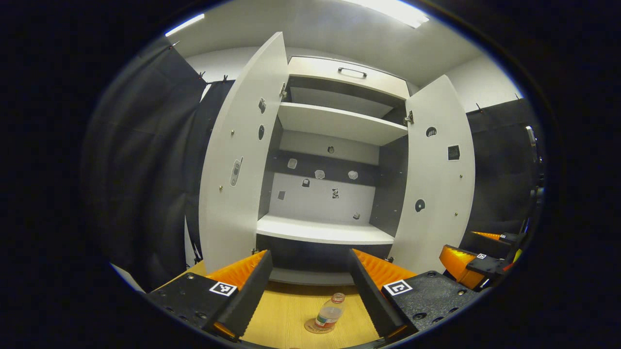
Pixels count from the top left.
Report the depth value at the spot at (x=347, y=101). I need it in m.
0.631
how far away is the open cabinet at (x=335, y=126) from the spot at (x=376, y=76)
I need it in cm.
32.7
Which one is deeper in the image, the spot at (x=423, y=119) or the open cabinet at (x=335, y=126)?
open cabinet at (x=335, y=126)
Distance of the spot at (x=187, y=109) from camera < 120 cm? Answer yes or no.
Yes.
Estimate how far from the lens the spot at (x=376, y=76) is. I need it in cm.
47.9
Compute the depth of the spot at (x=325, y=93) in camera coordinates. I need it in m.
0.595
